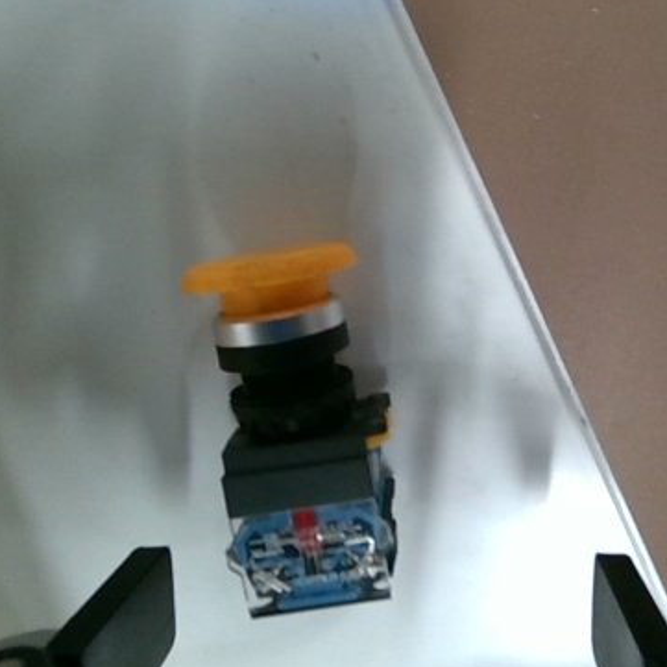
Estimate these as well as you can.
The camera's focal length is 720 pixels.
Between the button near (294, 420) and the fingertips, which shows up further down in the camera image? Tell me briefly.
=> The fingertips are further down in the camera image.
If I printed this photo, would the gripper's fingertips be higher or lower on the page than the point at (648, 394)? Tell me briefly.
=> In the photo, the gripper's fingertips appear lower than the point at (648, 394).
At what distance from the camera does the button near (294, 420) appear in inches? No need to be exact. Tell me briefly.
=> Estimated at 6 in.
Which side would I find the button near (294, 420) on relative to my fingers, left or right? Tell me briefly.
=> Left, judging by the image.
